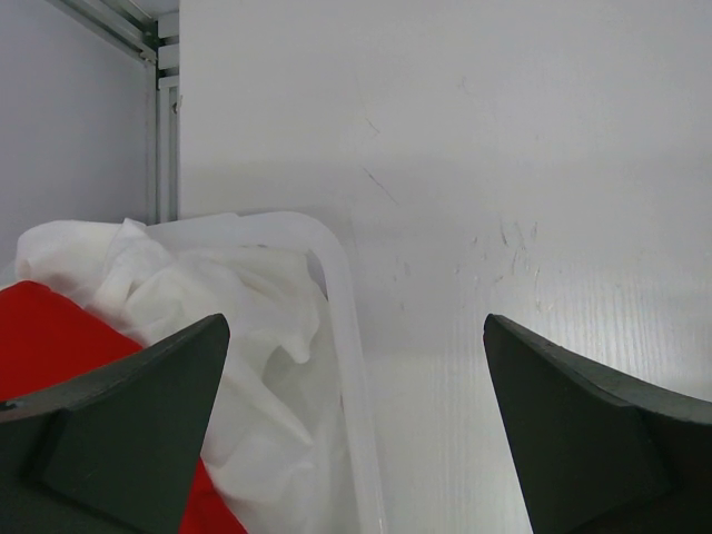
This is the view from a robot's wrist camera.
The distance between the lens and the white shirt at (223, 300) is 0.224 m.
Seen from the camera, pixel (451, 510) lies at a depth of 0.308 m.
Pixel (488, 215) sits 0.305 m from the camera.
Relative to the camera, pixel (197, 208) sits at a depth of 0.371 m.
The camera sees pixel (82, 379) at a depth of 0.091 m.
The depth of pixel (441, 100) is 0.316 m.
